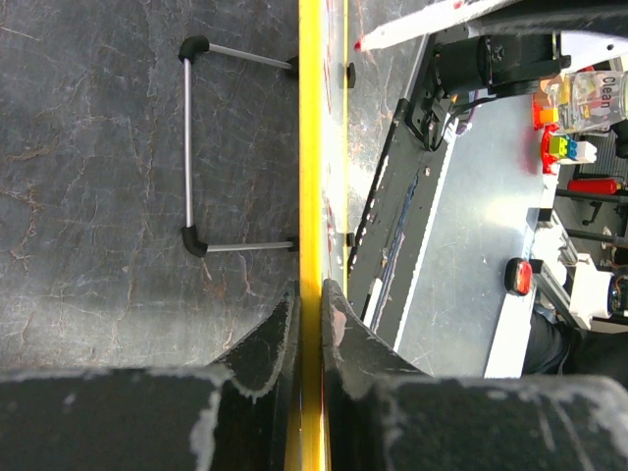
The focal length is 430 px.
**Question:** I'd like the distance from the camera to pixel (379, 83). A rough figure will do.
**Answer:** Close to 47 centimeters.

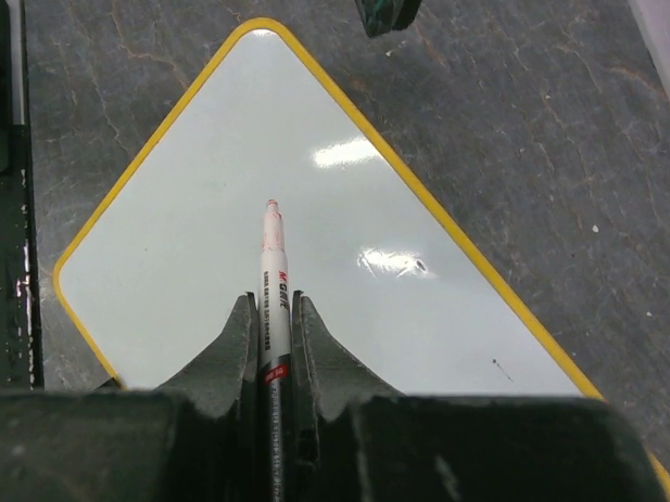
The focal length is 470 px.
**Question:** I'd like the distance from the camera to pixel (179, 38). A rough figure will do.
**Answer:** Close to 48 centimeters.

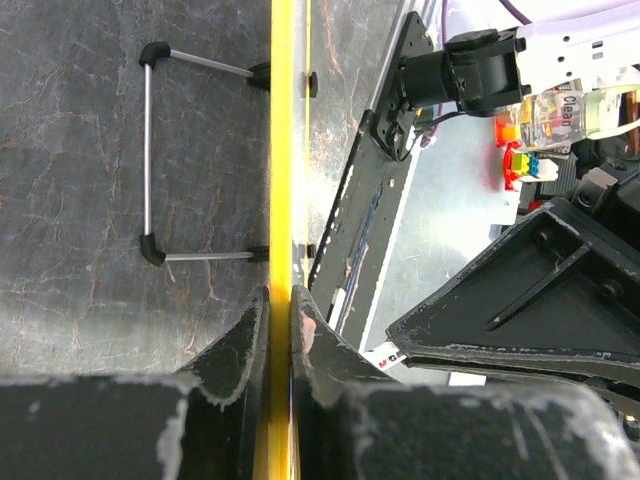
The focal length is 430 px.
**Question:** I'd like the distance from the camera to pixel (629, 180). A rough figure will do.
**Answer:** Close to 16 centimeters.

